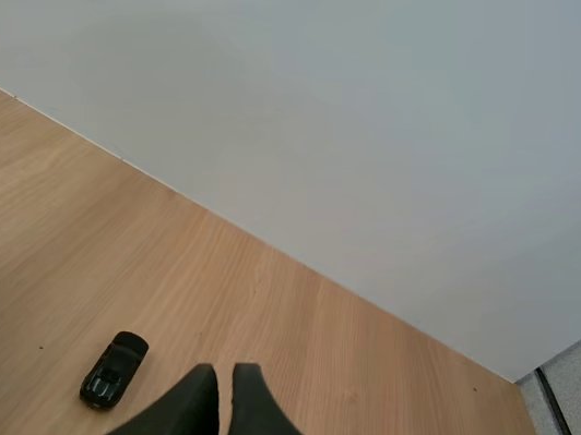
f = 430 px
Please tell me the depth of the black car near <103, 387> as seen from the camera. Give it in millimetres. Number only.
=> 286
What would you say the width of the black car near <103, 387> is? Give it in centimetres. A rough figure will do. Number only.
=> 3
